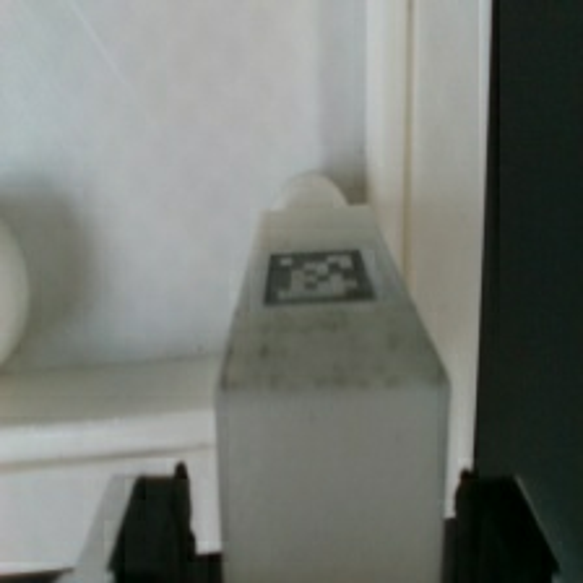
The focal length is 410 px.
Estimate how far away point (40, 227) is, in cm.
14.0
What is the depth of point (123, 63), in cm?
13.2
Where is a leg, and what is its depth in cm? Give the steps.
Location: (326, 365)
Edge pixels: (219, 379), (446, 379)
Span in pixels = 446 - 219 = 227 px
Real span ~ 3.0 cm
Depth = focal length * real span / span in pixels = 410 * 3.0 / 227 = 5.4 cm
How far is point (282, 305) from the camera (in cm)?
6.8
